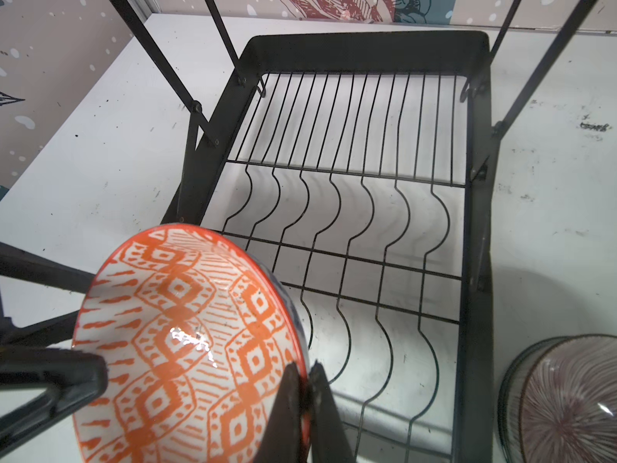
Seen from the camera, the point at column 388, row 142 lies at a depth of 305 millimeters.
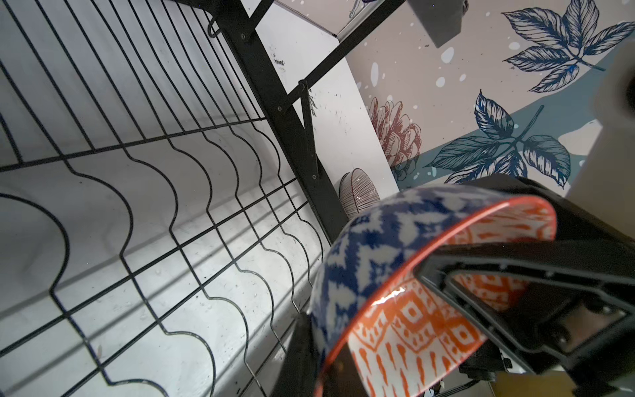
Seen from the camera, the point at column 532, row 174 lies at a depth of 554 millimeters.
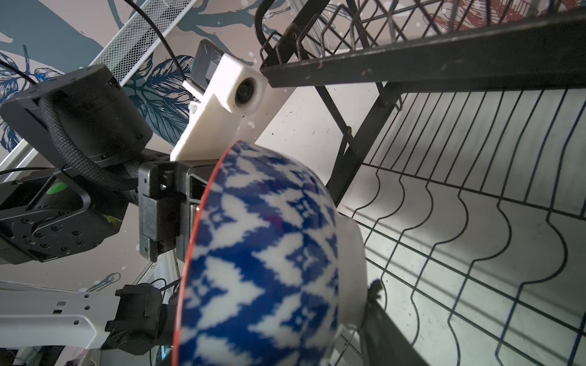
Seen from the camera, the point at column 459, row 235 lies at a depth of 228 millimeters.
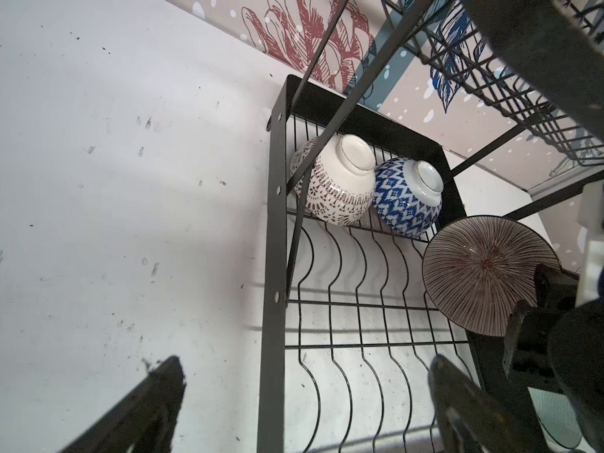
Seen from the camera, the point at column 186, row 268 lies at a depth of 237 millimeters.
